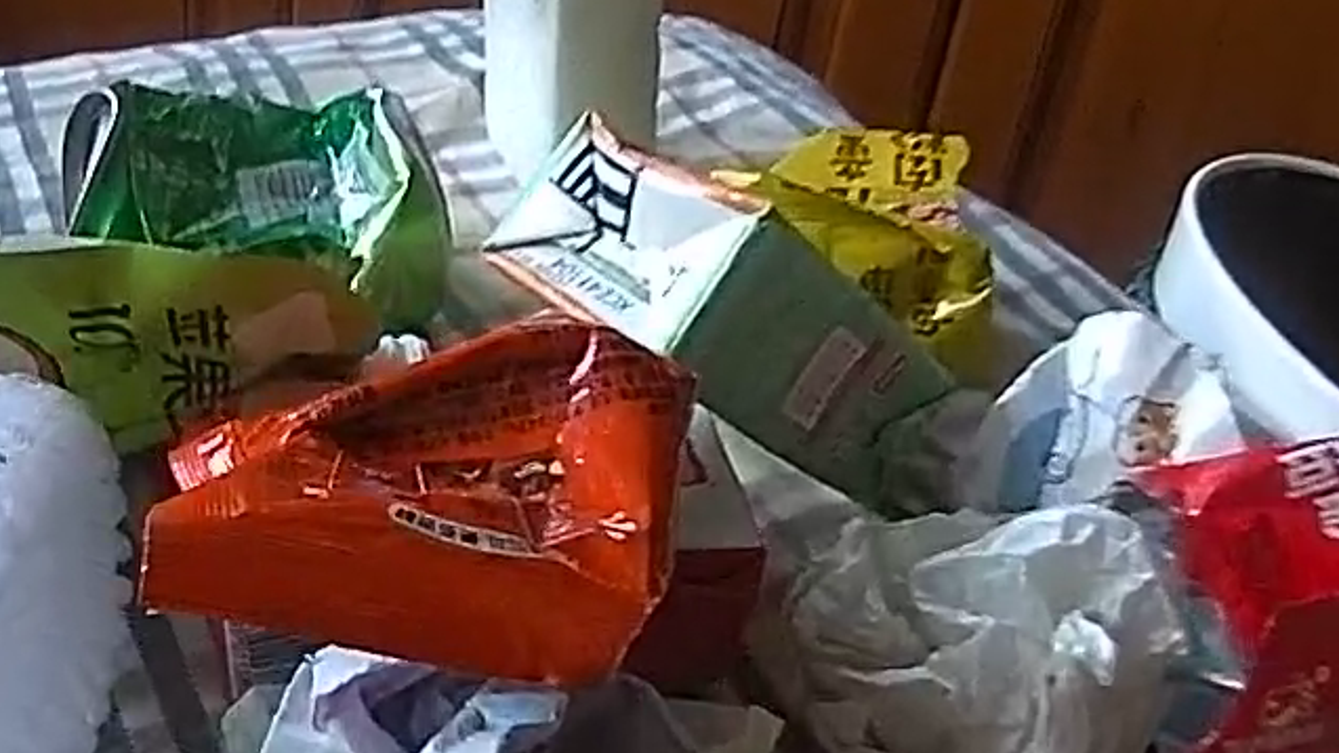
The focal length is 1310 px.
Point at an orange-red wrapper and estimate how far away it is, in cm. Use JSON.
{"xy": [465, 510], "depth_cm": 14.9}
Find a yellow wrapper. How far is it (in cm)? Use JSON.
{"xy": [875, 196], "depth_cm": 27.6}
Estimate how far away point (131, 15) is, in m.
0.969
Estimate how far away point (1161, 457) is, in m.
0.196
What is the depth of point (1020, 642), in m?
0.170
